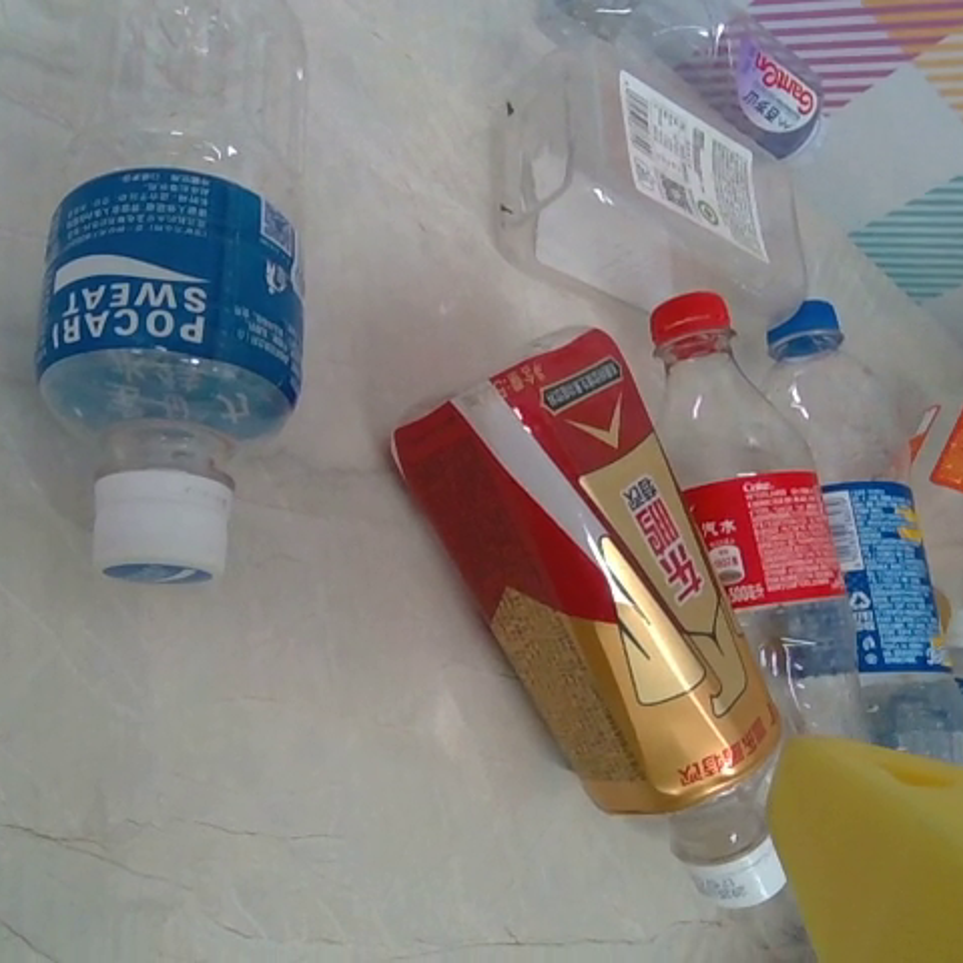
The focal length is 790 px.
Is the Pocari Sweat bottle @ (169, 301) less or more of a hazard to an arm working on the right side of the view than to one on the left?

Less.

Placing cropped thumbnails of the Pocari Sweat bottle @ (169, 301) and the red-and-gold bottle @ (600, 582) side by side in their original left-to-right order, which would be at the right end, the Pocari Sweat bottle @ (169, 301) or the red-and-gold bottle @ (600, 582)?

The red-and-gold bottle.

